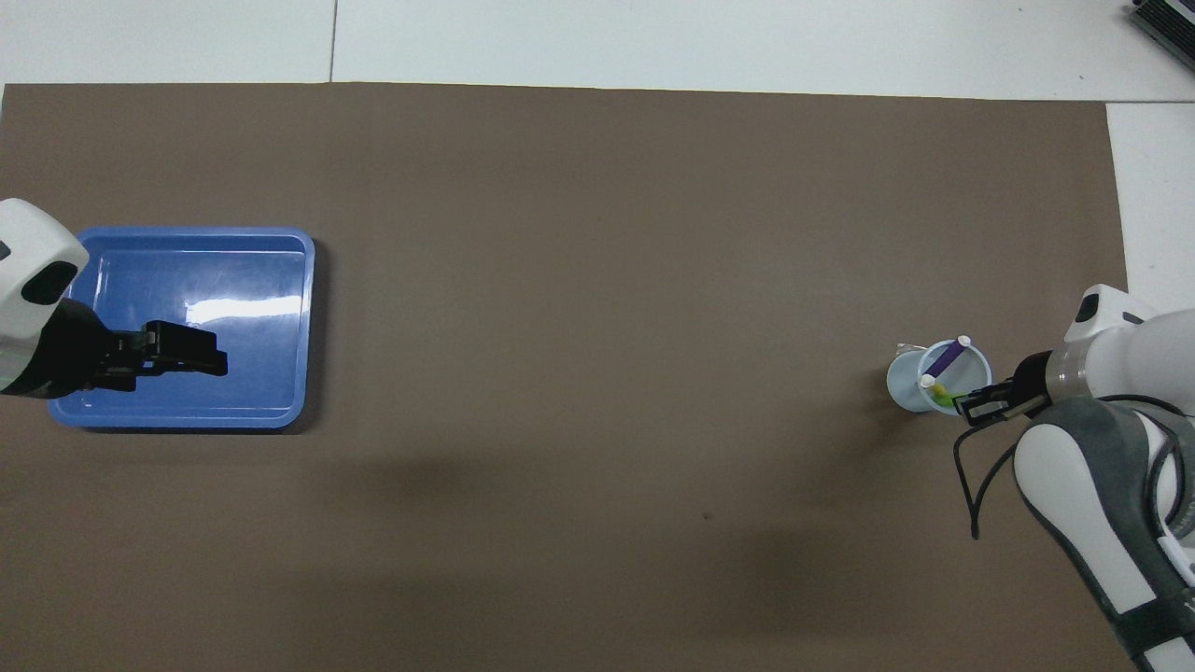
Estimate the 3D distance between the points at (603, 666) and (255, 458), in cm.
53.2
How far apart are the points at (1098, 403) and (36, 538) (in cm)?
116.4
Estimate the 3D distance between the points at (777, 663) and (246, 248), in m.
0.899
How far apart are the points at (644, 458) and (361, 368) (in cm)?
40.3
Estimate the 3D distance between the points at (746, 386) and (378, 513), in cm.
52.1
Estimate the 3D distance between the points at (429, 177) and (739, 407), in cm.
54.4
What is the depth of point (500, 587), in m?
0.828
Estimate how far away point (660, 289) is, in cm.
89.3
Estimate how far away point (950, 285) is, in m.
0.896
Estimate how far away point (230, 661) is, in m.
0.808
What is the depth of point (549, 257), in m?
0.898
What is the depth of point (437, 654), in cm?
81.8
